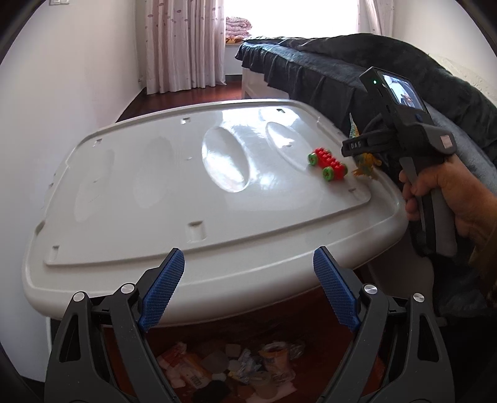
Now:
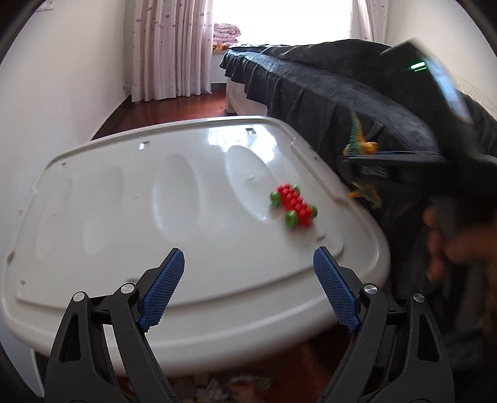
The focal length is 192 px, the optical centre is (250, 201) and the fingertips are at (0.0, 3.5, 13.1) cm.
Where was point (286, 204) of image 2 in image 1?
[323, 163]
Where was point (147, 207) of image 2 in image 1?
[201, 167]
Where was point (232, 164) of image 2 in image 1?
[270, 135]
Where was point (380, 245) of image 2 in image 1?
[399, 198]
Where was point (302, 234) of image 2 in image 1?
[337, 185]
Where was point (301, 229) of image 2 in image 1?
[336, 182]
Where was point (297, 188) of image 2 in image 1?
[329, 151]
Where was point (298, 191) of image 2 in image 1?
[331, 153]
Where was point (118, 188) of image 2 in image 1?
[168, 154]
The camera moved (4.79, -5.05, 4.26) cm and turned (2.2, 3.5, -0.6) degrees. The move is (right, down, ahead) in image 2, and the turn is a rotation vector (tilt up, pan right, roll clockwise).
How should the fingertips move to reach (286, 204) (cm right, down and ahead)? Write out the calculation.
In image 1: (323, 163)
Lens distortion: too large to triangulate
Estimated depth ≈ 23.6 cm
Right of the camera ≈ 4.6 cm
Down from the camera ≈ 0.4 cm
From the fingertips = (right, down, depth) - fingertips = (4.6, 0.4, 23.6) - (0.0, 3.5, 13.1) = (4.6, -3.1, 10.5) cm
Between the fingers? no
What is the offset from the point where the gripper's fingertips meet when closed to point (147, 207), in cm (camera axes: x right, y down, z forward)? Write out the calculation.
In image 1: (201, 167)
Lens distortion: too large to triangulate
Estimated depth ≈ 22.9 cm
Right of the camera ≈ -13.7 cm
Down from the camera ≈ 0.8 cm
From the fingertips = (right, down, depth) - fingertips = (-13.7, 0.8, 22.9) - (0.0, 3.5, 13.1) = (-13.7, -2.7, 9.8) cm
Between the fingers? no
